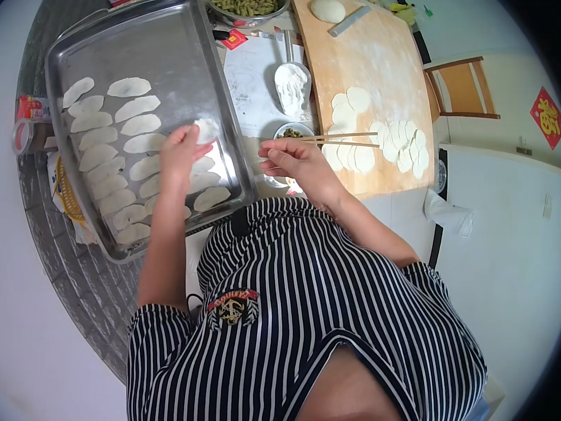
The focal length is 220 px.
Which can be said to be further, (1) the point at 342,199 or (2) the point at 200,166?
(2) the point at 200,166

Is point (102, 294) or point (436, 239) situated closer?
point (102, 294)

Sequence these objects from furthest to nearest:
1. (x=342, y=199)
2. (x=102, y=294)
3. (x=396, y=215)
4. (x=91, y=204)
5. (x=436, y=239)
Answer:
(x=436, y=239) > (x=396, y=215) > (x=102, y=294) > (x=91, y=204) > (x=342, y=199)

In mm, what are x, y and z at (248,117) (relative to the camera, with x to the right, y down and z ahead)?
(-76, -239, 515)

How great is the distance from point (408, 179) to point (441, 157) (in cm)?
178.3

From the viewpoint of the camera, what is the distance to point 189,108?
42.9 cm

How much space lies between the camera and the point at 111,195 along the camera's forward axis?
377 millimetres

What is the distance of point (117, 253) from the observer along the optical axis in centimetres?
38.5

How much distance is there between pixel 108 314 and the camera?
0.50 metres

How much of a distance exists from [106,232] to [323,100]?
64.1 cm

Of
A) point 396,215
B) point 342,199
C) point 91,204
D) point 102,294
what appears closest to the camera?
point 342,199

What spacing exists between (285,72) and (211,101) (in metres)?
0.22

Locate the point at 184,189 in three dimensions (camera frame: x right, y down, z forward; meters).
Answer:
(-0.157, -0.036, 0.330)

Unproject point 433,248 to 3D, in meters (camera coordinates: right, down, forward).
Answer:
(1.892, 0.431, 2.102)

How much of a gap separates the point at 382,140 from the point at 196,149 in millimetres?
542

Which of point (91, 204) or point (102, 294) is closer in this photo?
point (91, 204)

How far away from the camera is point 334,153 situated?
0.56 meters

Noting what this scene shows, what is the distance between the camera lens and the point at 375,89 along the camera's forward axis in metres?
0.55

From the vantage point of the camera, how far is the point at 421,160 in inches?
26.70

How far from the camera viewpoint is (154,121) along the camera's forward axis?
1.279 feet

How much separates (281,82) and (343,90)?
0.18 metres

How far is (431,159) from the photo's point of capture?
70.5 centimetres

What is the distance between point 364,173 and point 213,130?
44.9 cm
